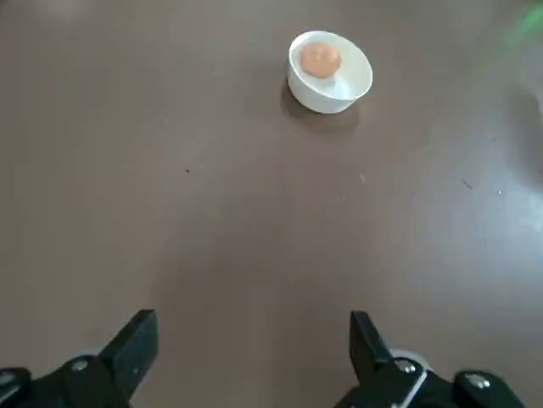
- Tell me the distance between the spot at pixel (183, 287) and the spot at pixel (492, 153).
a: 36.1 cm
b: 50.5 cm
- b
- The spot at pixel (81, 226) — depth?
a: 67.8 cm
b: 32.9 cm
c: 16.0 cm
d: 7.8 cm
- b
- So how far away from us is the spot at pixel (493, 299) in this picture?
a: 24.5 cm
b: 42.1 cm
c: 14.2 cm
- b
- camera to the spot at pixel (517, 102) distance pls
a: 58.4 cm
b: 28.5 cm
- a
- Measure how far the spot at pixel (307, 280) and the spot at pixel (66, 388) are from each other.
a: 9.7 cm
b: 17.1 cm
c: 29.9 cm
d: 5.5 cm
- c
